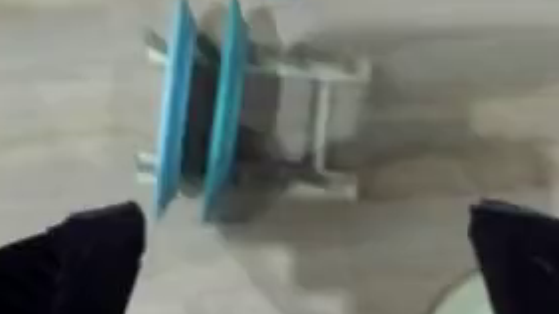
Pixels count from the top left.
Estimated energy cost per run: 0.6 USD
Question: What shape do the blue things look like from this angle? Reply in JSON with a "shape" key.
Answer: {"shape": "thin, flat discs seen nearly edge-on"}

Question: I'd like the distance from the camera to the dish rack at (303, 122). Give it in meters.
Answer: 0.426

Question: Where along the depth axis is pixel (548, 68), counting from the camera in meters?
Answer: 0.418

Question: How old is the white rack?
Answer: I can't tell the rack's age from a photo.

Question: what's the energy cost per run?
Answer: 0.6 USD per run

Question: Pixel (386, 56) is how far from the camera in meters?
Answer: 0.424

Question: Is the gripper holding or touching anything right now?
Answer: No, the gripper is open with nothing between its fingers.

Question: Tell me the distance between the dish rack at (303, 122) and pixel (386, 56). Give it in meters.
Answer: 0.062

